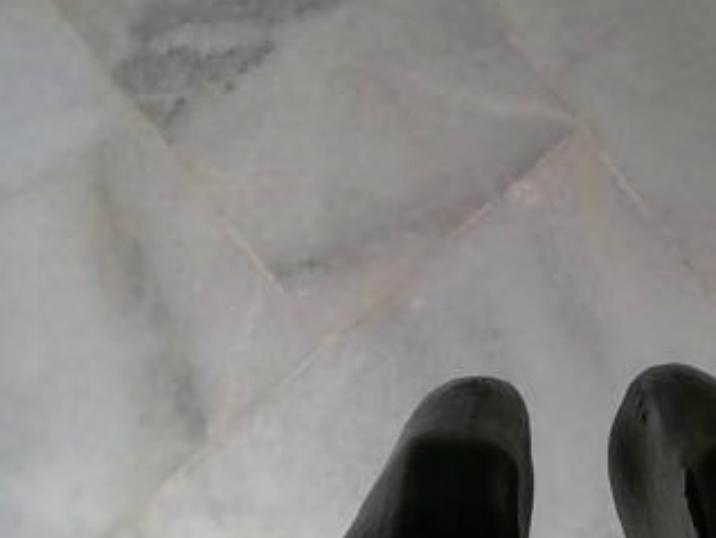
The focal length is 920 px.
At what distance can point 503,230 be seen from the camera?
2.223 feet

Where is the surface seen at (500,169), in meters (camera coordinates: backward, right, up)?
(-0.683, 0.106, 0.073)

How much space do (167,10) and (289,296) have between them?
0.26m

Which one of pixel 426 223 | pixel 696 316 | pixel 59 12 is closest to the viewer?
pixel 696 316

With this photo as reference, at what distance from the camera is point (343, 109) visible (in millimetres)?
729

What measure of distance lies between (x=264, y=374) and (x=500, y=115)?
0.881 ft

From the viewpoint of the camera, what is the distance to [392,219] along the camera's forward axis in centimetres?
70.7

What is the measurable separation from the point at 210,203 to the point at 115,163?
3.63 inches

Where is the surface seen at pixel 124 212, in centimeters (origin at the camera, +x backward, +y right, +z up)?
(-78.9, -18.5, 4.3)

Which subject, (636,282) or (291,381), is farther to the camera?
(291,381)

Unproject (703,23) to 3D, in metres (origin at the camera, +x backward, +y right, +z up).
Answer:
(-0.643, 0.246, 0.176)

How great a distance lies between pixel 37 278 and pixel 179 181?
0.15 metres

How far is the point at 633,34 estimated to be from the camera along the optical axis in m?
0.66

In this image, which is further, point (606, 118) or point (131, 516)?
point (131, 516)

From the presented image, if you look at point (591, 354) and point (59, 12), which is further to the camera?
point (59, 12)

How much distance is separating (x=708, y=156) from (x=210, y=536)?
0.48 meters

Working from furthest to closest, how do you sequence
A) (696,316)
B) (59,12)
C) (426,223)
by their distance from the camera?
1. (59,12)
2. (426,223)
3. (696,316)

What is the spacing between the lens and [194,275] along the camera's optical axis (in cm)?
76.1

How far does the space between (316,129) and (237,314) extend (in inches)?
6.15

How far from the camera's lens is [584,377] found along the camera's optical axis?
647mm

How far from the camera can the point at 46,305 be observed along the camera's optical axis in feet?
2.65

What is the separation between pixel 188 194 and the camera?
0.77 metres

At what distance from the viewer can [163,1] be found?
79.4cm
